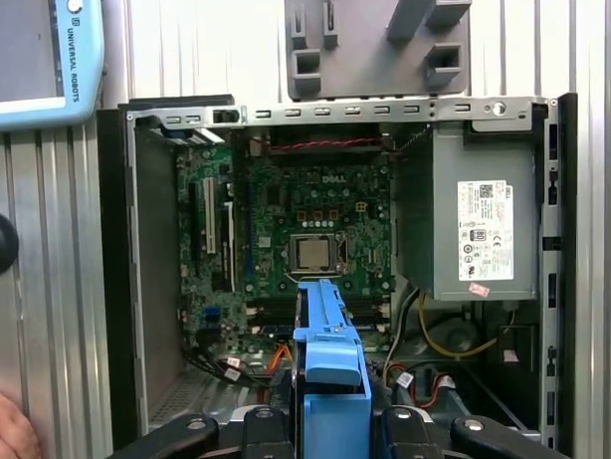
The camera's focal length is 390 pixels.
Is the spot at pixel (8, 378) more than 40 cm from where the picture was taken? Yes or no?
Yes
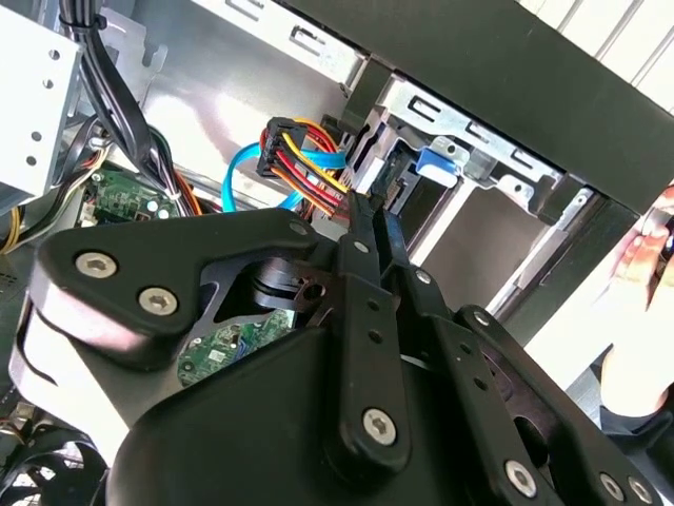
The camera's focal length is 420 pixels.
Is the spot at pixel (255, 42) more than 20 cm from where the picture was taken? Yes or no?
Yes
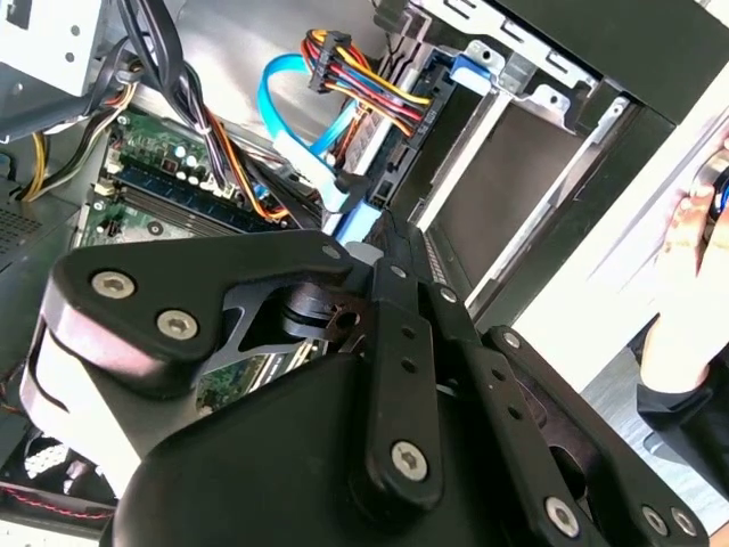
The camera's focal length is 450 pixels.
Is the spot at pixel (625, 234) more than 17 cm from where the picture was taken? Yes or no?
Yes
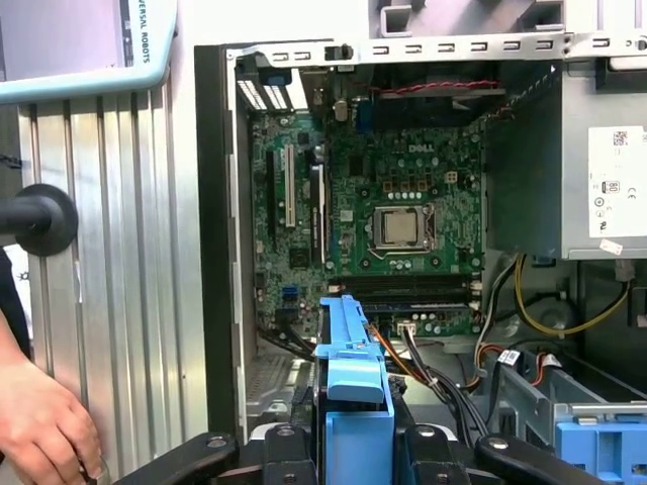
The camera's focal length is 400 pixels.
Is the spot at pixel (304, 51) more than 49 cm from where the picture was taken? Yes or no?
No
